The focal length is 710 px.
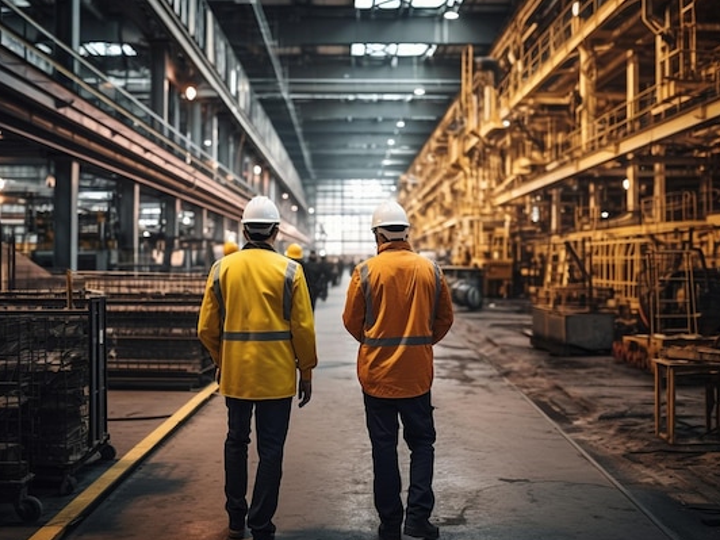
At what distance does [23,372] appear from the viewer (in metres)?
4.64

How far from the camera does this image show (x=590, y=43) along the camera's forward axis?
783 inches

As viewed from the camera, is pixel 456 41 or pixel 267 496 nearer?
pixel 267 496

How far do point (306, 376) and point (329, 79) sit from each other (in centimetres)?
3157

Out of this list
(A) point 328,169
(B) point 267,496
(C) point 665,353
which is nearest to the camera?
(B) point 267,496

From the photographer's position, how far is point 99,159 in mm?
16612

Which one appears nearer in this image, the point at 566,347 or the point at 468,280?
the point at 566,347

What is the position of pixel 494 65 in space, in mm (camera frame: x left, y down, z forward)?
(-6244, -9487, 33077)

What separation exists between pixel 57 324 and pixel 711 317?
993cm

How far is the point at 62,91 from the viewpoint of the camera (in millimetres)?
12699

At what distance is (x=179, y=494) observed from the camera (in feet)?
16.1

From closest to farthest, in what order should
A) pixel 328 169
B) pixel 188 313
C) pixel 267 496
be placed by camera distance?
pixel 267 496 → pixel 188 313 → pixel 328 169

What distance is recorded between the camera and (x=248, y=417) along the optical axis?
13.3 feet

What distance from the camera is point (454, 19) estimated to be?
29221mm

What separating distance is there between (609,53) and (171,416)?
57.4ft

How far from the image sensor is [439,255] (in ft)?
118

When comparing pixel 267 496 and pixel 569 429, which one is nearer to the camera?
pixel 267 496

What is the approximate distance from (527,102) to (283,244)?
104 feet

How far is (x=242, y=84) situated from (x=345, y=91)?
4.99 m

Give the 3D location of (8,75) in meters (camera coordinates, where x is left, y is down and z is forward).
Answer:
(5.43, -3.01, 10.80)

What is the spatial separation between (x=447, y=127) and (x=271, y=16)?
16666 millimetres

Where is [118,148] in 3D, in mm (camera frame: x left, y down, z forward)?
(5629, -2837, 16360)

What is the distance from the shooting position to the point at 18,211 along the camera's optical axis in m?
34.4
